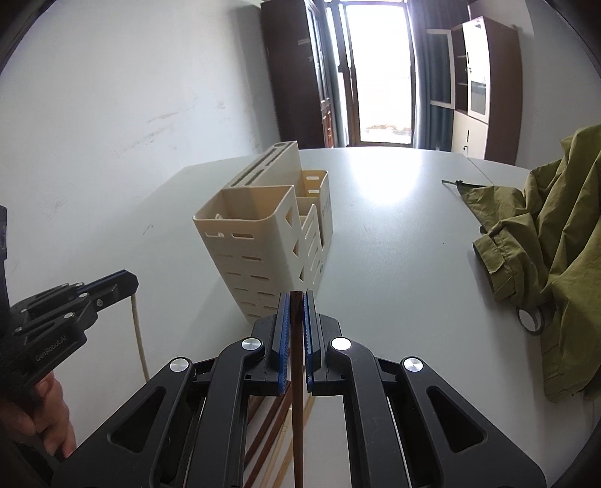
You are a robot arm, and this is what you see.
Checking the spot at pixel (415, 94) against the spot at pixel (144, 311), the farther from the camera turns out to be the spot at pixel (415, 94).
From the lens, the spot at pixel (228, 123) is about 1.30 m away.
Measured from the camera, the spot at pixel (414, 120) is 2.52 m away.
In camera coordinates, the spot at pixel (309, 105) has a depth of 1.87 m.
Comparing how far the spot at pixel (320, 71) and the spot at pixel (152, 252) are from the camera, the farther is the spot at pixel (320, 71).
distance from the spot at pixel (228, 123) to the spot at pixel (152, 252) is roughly 1.19 m
